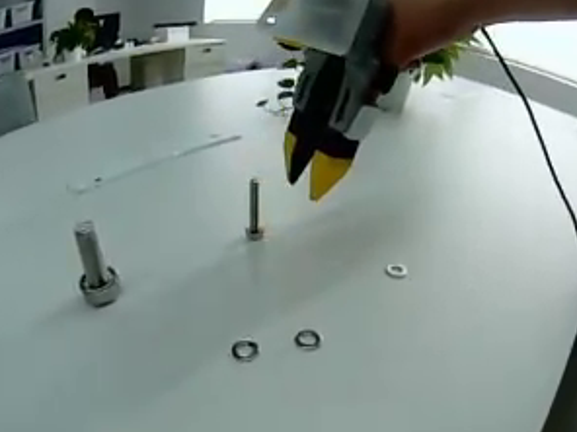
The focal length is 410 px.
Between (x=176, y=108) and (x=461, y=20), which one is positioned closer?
(x=461, y=20)

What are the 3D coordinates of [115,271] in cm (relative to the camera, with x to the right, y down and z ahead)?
(-14.6, 4.0, 32.4)

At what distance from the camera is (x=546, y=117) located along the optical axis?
133.4 centimetres

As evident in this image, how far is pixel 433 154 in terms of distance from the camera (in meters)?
0.693

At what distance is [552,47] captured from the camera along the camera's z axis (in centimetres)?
200.8

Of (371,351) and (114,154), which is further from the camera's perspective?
(114,154)

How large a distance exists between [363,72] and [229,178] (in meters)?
0.288

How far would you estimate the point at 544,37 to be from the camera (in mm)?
2023

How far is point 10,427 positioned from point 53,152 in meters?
0.596

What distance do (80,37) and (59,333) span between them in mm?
2911

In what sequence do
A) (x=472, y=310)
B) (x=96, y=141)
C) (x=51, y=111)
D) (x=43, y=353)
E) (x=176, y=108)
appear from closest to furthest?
(x=43, y=353) < (x=472, y=310) < (x=96, y=141) < (x=176, y=108) < (x=51, y=111)

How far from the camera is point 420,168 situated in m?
0.617

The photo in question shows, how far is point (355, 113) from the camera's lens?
30.1 centimetres

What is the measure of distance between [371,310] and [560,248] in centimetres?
29.9

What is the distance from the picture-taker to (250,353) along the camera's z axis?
269 mm

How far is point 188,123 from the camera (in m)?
0.792

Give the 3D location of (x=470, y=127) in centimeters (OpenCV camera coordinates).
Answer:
(43.4, -23.6, 93.2)

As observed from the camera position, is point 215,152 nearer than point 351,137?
No

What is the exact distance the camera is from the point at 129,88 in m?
2.870

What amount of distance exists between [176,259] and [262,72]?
1188mm

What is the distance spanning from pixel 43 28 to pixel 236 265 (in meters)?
4.339

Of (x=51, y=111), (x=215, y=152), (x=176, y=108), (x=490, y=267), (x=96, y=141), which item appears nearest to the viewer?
(x=490, y=267)

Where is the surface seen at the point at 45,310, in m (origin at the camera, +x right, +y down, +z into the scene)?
(-0.209, 0.067, 0.302)
